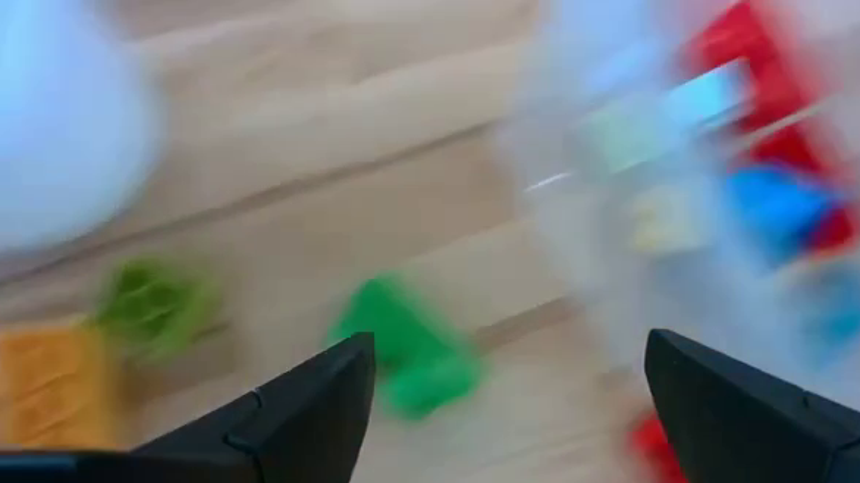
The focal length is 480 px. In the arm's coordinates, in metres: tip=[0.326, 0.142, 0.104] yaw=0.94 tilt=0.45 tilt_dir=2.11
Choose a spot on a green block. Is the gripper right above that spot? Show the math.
Green block: pixel (427, 361)
Going straight down, the gripper lands at: (448, 321)
Error right in the image ≈ -0.012 m
Error up in the image ≈ -0.015 m
Image right, in the arm's axes = (cos(yaw), sin(yaw)) = (cos(0.94), sin(0.94)) = (0.590, 0.808)
Image up, in the arm's axes = (-sin(yaw), cos(yaw)) = (-0.808, 0.590)
Move = error right × image right + error up × image up = -0.012 × (0.590, 0.808) + (-0.015) × (-0.808, 0.590) = (0.005, -0.019) m
Goal = tip + move = (0.326, 0.142) + (0.005, -0.019) = (0.331, 0.123) m
Length of the move = √(0.005² + (-0.019)²) = 0.01965 m
Lined up (within 0.02 m)? 0.01965 < 0.02, so yes
